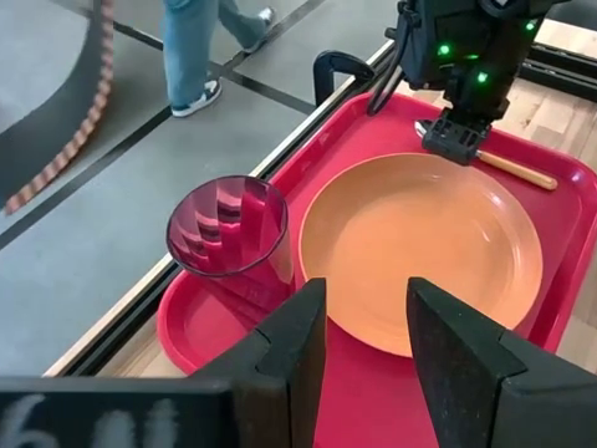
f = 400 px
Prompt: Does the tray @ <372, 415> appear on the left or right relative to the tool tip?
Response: right

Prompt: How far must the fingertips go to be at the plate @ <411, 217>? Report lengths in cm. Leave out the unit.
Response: 37.8

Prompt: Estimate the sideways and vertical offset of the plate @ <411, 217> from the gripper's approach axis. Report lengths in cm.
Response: 7.9 right / 9.6 down

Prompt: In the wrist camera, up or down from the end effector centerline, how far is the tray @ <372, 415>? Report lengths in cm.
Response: 22.6 down

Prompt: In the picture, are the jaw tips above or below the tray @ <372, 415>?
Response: above

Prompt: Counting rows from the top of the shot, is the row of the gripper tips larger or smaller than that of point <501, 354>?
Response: smaller

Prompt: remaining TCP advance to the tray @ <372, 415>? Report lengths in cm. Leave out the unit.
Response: 18.4

